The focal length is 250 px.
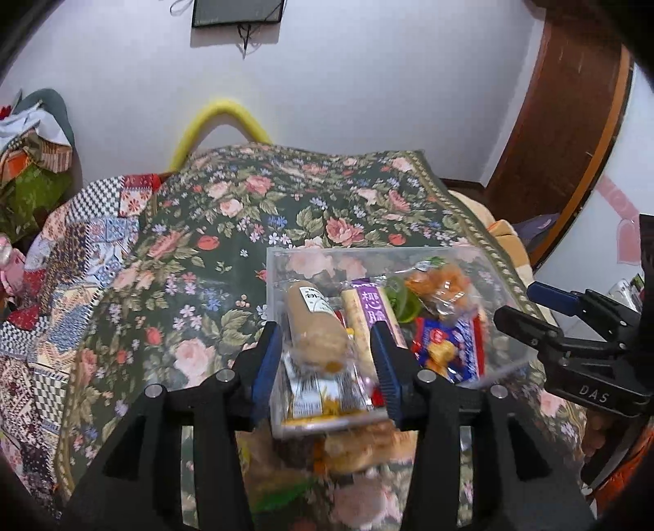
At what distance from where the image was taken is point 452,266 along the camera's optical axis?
0.738ft

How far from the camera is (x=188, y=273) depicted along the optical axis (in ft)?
0.830

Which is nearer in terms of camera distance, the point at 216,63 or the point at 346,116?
the point at 216,63

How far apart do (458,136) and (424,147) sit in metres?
0.322

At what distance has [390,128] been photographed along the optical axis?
1.350m

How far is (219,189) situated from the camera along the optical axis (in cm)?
36.9

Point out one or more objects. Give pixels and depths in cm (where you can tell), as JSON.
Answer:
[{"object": "clear rectangular plastic bin", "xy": [274, 286]}, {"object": "purple-labelled pale bar pack", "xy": [370, 310], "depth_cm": 22.0}, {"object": "dark green floral bedspread", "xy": [246, 211], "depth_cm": 32.8}]

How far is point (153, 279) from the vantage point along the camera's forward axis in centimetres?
24.1

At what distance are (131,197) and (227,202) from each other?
484 mm

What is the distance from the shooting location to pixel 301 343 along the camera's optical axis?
6.18 inches

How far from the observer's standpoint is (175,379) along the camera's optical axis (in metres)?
0.188

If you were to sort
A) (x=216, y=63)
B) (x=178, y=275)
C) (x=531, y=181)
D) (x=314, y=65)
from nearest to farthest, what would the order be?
(x=178, y=275)
(x=216, y=63)
(x=314, y=65)
(x=531, y=181)

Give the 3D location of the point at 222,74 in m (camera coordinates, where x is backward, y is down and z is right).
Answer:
(-0.847, -0.884, -0.489)

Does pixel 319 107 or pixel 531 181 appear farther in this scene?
pixel 531 181

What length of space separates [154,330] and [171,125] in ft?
3.945

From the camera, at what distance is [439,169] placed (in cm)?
173.3

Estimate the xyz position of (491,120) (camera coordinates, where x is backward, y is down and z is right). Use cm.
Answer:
(-143.7, -113.3, 128.9)

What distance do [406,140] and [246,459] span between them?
1.718 meters
